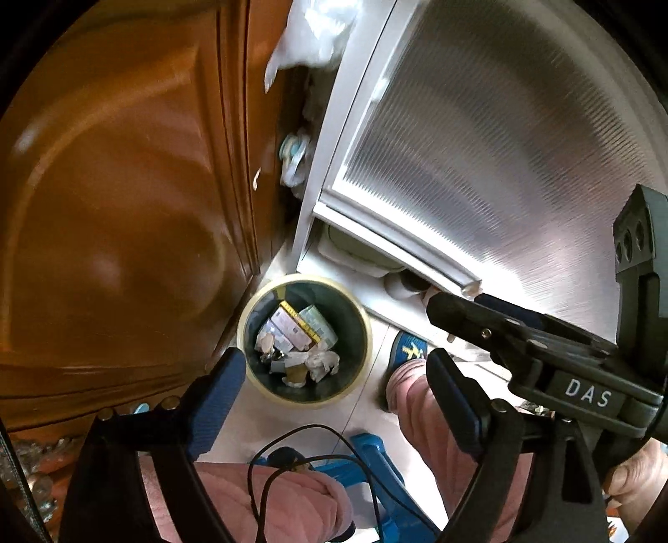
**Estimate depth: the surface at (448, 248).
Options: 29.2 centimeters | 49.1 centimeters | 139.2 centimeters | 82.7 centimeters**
29.2 centimeters

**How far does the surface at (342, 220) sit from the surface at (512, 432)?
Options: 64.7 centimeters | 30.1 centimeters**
30.1 centimeters

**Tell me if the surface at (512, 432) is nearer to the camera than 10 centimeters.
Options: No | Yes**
Yes

